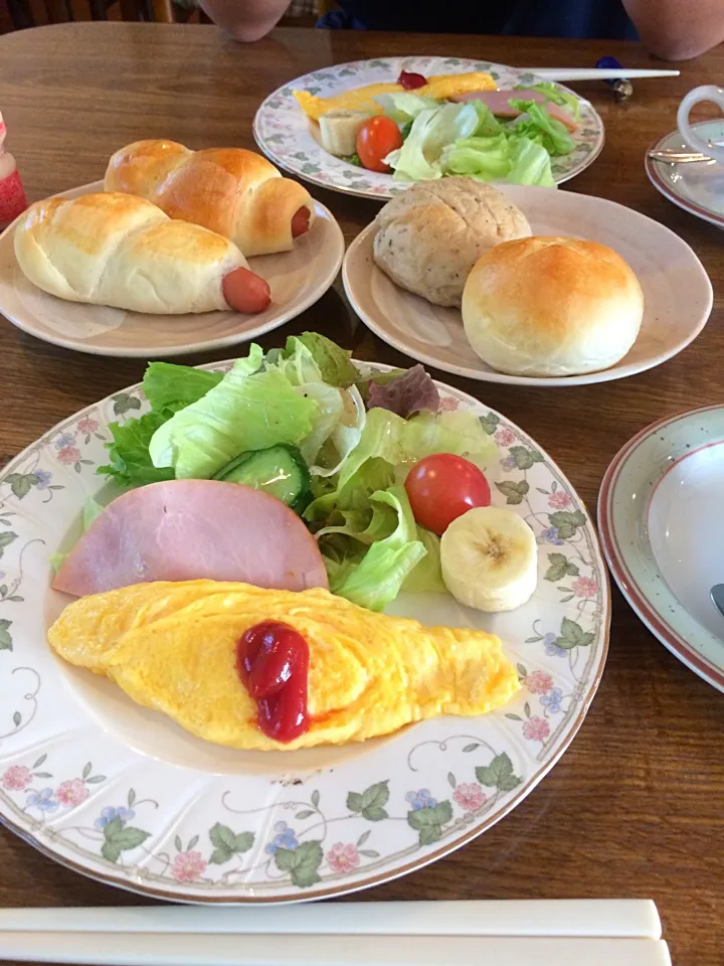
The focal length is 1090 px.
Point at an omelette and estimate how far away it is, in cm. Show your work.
Location: (338, 640)
Opposite edges: (48, 636), (515, 684)
Size in the image = √((515 − 48)² + (684 − 636)²) = 469 px
Actual size ≈ 17.9 cm
Depth = focal length × actual size / size in the image = 1090 × 17.9 / 469 = 41.6 cm
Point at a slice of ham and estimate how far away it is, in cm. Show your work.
Location: (194, 540)
Opposite edges: (75, 544), (313, 538)
Size in the image = √((313 − 75)² + (544 − 538)²) = 238 px
Actual size ≈ 9.8 cm
Depth = focal length × actual size / size in the image = 1090 × 9.8 / 238 = 44.9 cm
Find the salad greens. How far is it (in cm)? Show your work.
Location: (318, 447)
Opposite edges: (145, 390), (483, 467)
Size in the image = √((483 − 145)² + (467 − 390)²) = 347 px
Actual size ≈ 15.4 cm
Depth = focal length × actual size / size in the image = 1090 × 15.4 / 347 = 48.4 cm
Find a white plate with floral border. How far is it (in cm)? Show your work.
Location: (350, 178)
Opposite edges: (253, 127), (597, 115)
Size in the image = √((597 − 253)² + (127 − 115)²) = 344 px
Actual size ≈ 23.4 cm
Depth = focal length × actual size / size in the image = 1090 × 23.4 / 344 = 74.1 cm
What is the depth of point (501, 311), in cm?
52.8
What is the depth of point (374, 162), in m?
0.716
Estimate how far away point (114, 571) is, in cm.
44.4
